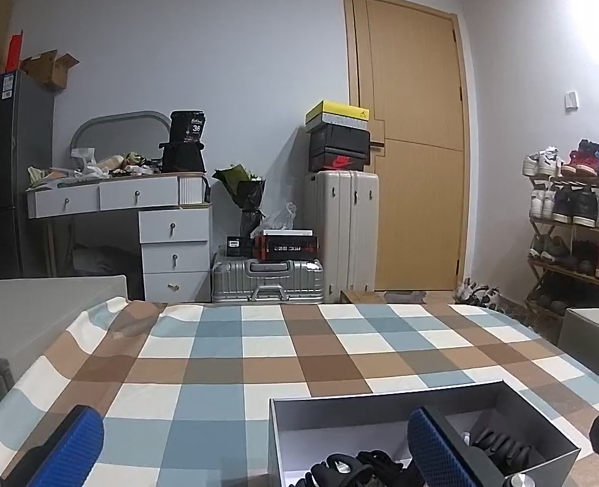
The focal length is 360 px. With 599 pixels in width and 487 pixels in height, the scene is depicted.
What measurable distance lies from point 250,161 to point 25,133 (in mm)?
1326

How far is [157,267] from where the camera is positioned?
5.374 ft

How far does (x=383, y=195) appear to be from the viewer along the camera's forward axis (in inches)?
90.56

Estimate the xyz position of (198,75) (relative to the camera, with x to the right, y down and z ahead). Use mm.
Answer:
(-574, -1053, 1972)

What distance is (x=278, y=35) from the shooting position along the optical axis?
2.030m

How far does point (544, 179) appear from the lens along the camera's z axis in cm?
145.6

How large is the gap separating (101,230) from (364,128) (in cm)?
160.6

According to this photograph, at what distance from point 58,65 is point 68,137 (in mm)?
497

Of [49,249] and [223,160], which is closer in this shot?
[49,249]

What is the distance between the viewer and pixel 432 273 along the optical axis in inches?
95.88

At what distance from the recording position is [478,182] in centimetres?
239.7

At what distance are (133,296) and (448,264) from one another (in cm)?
207.6

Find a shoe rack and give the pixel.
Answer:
(587, 224)

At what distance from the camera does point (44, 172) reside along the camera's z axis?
1593 mm

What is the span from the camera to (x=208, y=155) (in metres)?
2.049

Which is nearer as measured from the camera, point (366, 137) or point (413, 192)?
point (366, 137)

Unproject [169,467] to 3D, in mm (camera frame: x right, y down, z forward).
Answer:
(-90, 156, 205)

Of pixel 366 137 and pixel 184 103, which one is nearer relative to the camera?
pixel 366 137

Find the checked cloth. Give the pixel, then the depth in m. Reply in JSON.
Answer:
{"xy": [196, 376], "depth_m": 0.345}
